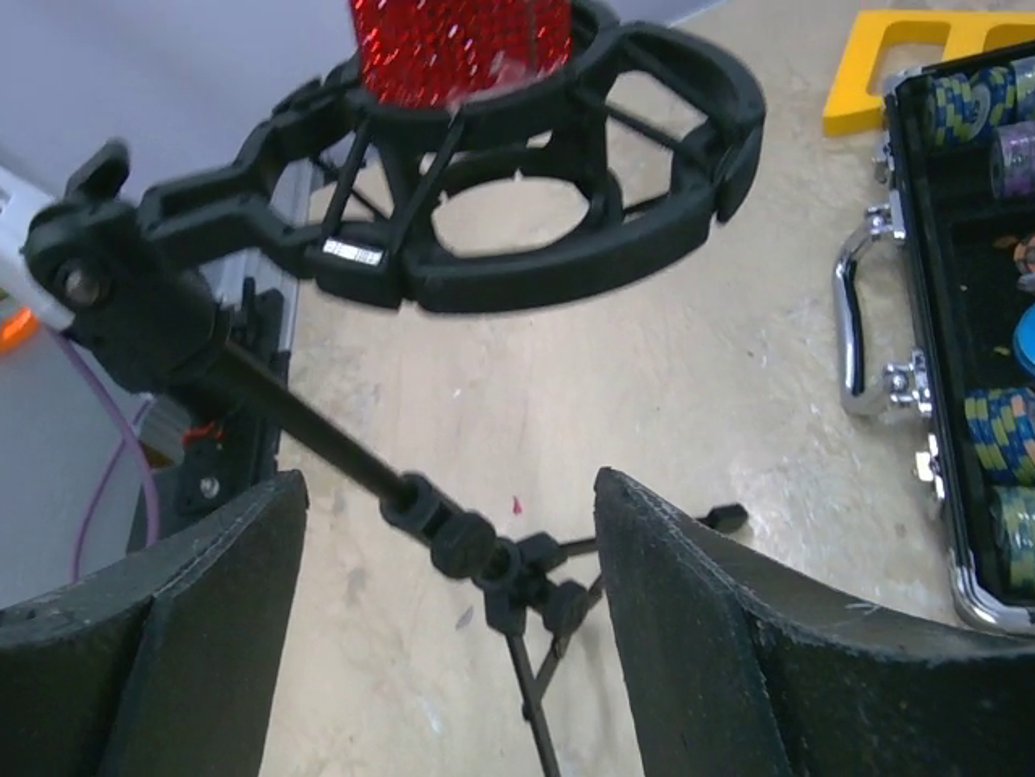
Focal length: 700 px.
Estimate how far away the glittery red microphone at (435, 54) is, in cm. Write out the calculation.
Actual size ≈ 3.4 cm
Endpoints: (361, 54), (568, 54)
Size in the image = 568 - 361 = 207 px
Distance = focal length · actual size / size in the image = 700 · 3.4 / 207 = 11.5 cm
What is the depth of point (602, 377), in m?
0.412
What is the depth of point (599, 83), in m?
0.116
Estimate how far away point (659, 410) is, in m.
0.385
